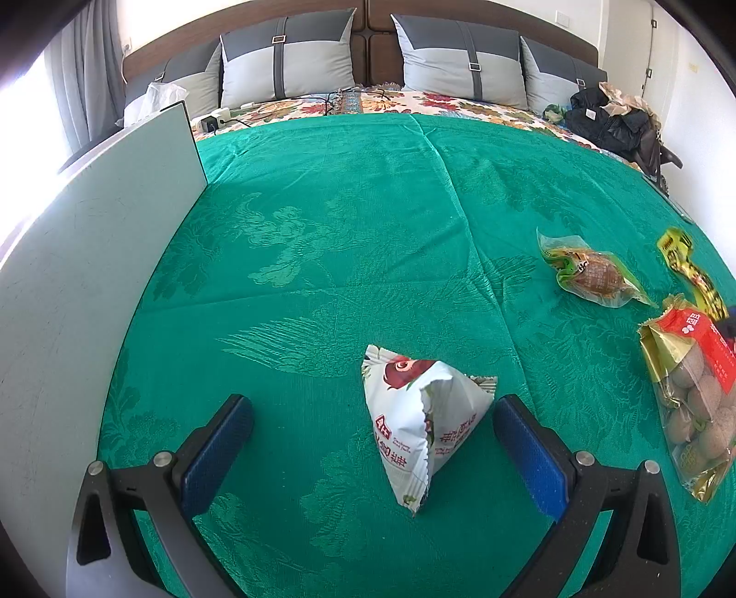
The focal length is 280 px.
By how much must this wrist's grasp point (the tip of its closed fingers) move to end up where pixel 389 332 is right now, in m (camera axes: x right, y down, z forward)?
(0.009, -0.028, 0.001)

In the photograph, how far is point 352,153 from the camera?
0.253m

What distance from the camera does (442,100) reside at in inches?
29.39

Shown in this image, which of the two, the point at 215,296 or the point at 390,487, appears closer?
the point at 390,487

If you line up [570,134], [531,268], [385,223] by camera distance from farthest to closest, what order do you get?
[570,134] > [385,223] > [531,268]

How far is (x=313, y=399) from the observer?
113 mm

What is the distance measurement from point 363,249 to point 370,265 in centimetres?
1.4

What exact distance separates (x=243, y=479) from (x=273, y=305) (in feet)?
0.286

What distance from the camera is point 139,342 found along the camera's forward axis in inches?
5.01

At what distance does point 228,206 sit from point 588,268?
0.266 metres

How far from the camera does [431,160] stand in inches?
9.65

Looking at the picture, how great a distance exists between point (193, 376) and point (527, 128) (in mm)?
944

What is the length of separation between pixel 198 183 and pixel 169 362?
189 millimetres

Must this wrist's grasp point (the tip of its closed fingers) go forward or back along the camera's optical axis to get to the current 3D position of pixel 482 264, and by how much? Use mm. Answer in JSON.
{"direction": "forward", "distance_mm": 28}

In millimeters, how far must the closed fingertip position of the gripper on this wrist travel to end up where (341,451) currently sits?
37

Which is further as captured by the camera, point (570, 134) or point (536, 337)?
point (570, 134)

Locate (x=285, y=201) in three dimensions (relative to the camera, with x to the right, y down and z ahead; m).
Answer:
(-0.066, -0.090, 0.201)

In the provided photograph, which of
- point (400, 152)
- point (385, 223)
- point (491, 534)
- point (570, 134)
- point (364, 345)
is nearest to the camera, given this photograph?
point (491, 534)

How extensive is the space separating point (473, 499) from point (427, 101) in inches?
39.34

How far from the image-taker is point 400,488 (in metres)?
0.084

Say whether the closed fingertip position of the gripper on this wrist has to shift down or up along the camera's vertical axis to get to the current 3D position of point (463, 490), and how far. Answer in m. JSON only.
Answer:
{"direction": "down", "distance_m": 0.032}

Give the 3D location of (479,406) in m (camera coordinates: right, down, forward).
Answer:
(0.037, 0.030, 0.087)

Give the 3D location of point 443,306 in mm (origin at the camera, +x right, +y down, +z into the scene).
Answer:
(37, -5, 140)

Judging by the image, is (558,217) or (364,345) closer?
(364,345)

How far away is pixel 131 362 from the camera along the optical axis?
11.9 centimetres

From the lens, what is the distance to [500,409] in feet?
0.324

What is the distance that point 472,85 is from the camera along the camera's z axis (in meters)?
0.770
